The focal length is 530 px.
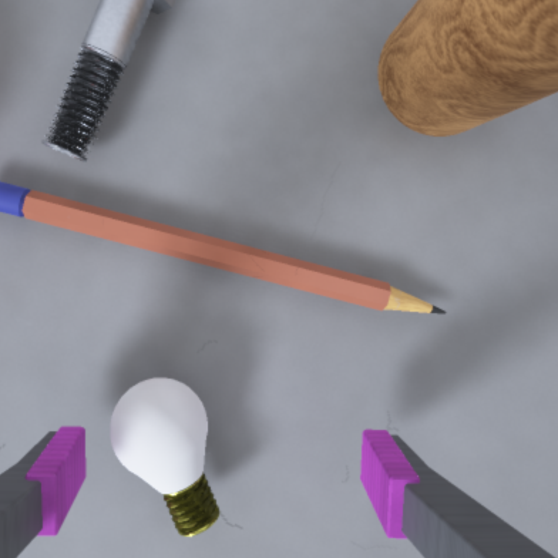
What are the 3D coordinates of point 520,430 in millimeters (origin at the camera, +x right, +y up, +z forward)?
(66, -42, 154)

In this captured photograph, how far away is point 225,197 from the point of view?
5.54 inches

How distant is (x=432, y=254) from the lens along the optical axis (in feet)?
0.483

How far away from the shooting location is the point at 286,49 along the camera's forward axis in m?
0.139

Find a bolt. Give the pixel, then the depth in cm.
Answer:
(116, 26), 12.0 cm

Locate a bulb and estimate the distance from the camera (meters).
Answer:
(167, 449), 0.121 meters

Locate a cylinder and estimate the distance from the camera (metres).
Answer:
[520, 3], 0.078 metres

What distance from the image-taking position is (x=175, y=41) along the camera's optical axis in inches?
5.35

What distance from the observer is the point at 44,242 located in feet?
0.451

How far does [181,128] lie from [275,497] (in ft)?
0.341

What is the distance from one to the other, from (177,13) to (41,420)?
0.378 feet

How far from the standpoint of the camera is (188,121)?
0.138 metres

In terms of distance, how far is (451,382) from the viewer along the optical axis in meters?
0.151

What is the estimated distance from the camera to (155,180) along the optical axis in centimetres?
13.9

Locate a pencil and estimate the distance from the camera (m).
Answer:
(197, 248), 0.134 m

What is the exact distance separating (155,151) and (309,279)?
0.053 metres

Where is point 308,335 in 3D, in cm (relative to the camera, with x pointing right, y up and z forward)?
(0.8, -1.5, 14.6)
